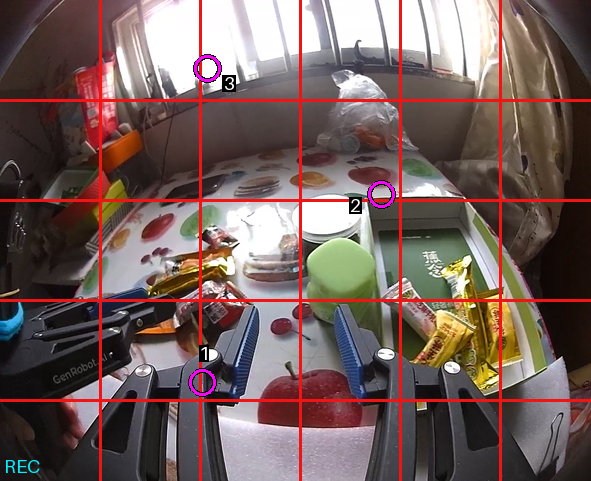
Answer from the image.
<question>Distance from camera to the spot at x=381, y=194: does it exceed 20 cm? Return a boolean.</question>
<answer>True</answer>
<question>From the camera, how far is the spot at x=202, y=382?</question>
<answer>Depth: 6.2 cm.</answer>
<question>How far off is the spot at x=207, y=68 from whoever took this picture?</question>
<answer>Around 48.0 cm.</answer>
